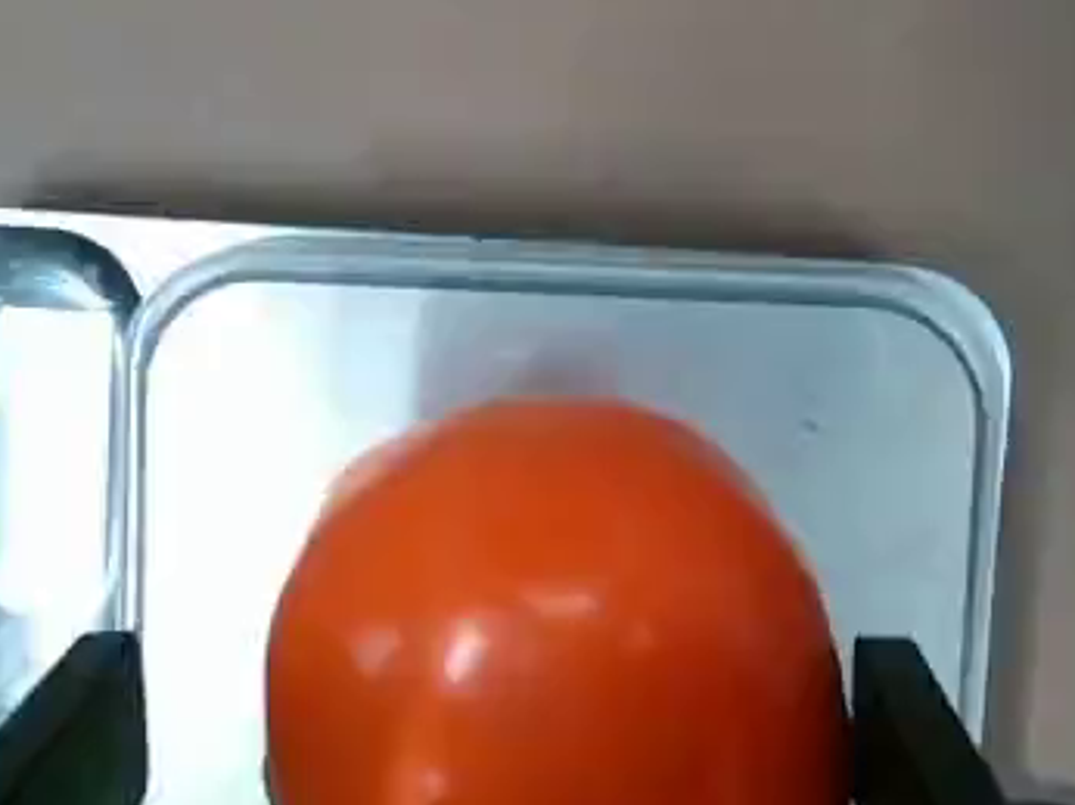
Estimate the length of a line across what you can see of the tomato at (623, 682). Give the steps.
Actual size ~ 6.5 cm
Edge pixels: (268, 682), (840, 682)
Size in pixels = 840 - 268 = 572 px
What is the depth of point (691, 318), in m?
0.20
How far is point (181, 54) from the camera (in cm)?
23.0
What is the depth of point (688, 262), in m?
0.20
